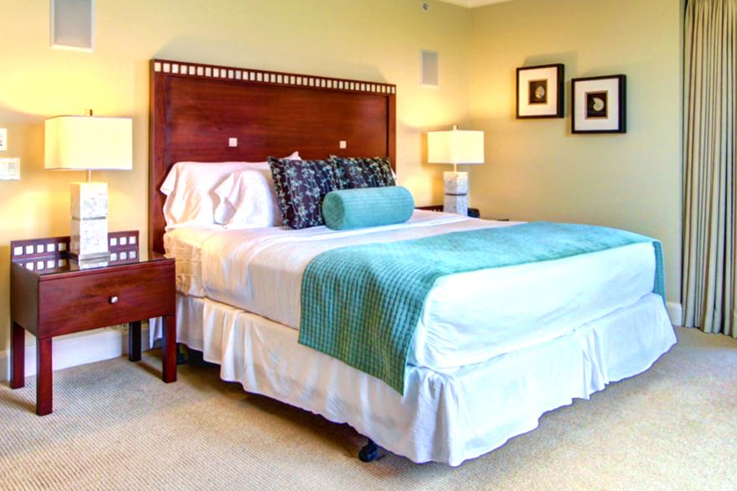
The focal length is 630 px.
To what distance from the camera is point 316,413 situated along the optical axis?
2.80 m

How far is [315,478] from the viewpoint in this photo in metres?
2.44

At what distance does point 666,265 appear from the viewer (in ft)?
14.9

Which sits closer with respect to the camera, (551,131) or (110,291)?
(110,291)

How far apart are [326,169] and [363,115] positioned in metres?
1.05

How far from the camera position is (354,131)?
4832 mm

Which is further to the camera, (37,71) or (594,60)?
(594,60)

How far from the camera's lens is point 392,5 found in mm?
5011

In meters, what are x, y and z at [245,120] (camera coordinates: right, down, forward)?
(-0.83, -0.85, 4.16)

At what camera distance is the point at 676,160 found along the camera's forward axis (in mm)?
4400

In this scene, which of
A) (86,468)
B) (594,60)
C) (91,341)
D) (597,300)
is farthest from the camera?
(594,60)

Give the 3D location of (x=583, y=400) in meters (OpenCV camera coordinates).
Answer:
(1.06, 0.75, 3.18)

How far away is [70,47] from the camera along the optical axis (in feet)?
11.3

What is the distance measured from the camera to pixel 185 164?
3.84 metres

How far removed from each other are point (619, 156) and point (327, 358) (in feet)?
10.2

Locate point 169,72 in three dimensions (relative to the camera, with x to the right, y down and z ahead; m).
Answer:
(-1.22, -1.07, 3.76)

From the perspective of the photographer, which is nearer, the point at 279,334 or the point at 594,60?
the point at 279,334

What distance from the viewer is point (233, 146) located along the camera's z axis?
4.12m

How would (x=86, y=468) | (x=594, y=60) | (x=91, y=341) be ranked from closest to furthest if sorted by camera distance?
(x=86, y=468), (x=91, y=341), (x=594, y=60)

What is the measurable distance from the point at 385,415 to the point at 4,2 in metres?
2.85

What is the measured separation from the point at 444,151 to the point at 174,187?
229 cm

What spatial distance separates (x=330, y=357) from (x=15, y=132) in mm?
2146

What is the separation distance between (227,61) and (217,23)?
0.25m
